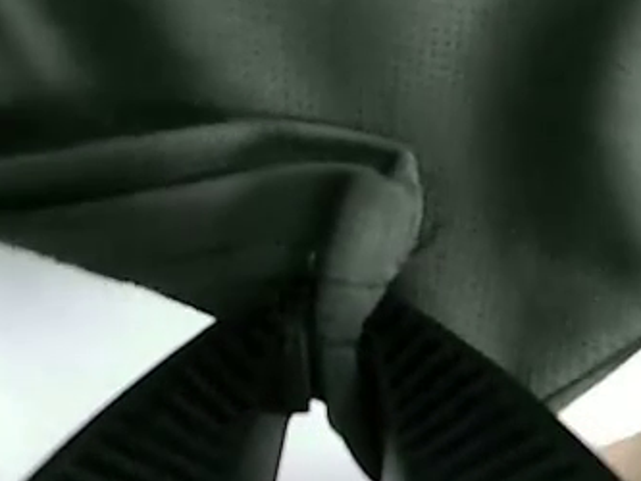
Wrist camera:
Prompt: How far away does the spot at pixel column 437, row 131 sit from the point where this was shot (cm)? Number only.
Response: 12.9

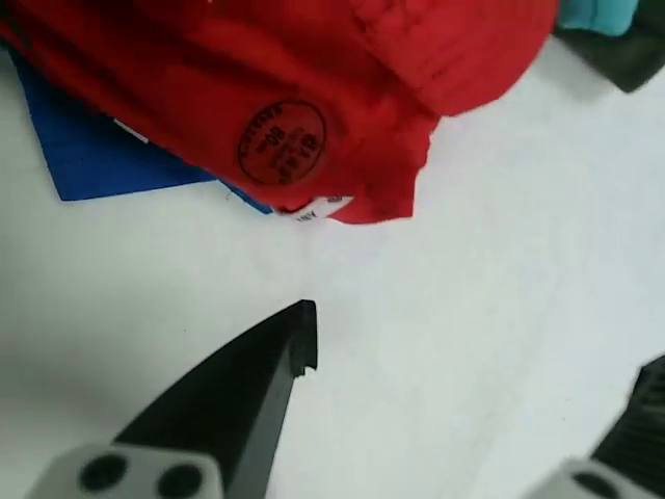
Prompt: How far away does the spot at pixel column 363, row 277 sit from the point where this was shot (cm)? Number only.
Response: 19.5

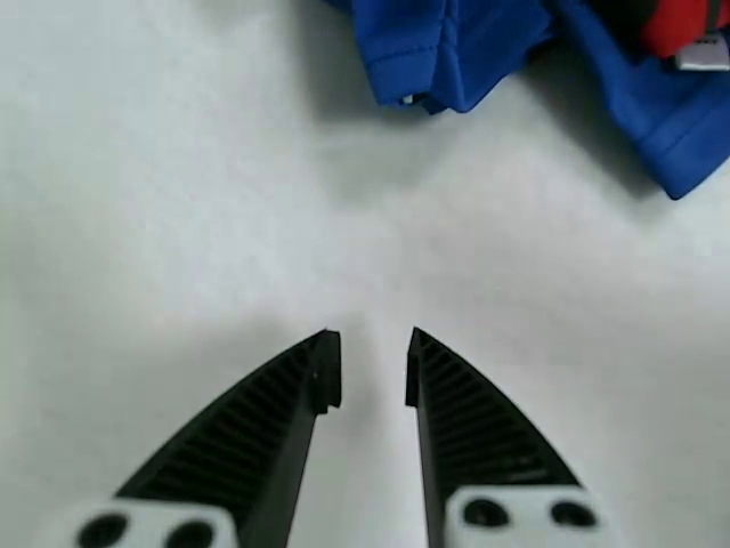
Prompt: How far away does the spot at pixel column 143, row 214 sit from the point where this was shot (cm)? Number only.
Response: 16.7

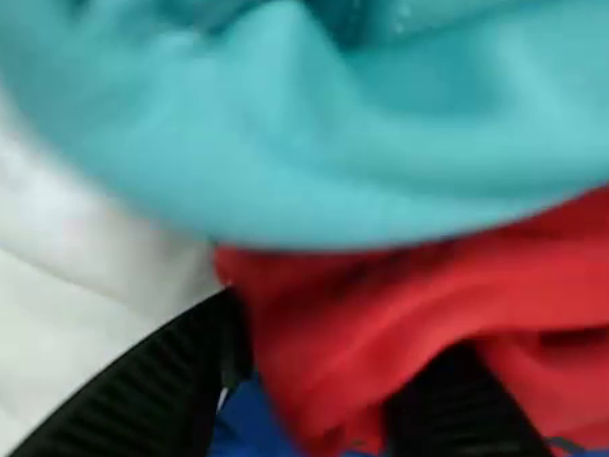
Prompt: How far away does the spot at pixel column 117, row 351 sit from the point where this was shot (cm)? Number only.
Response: 18.4

